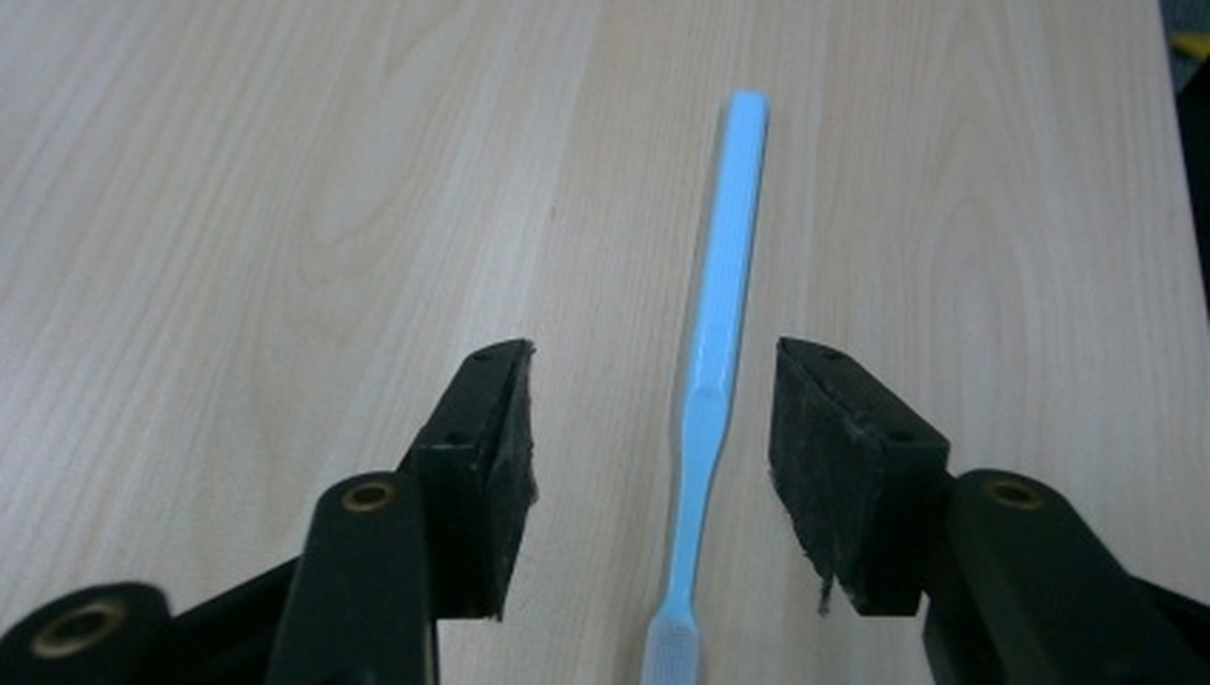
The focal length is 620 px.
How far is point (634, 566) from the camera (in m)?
0.158
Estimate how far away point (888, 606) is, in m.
0.075
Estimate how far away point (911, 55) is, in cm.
20.9
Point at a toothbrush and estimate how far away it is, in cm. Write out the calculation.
Location: (720, 315)
Opposite edges: (682, 385), (730, 391)
Apparent size = sqrt((730 - 682)^2 + (391 - 385)^2) = 48 px
Actual size: about 1.3 cm
Depth = focal length * actual size / apparent size = 620 * 1.3 / 48 = 16.8 cm
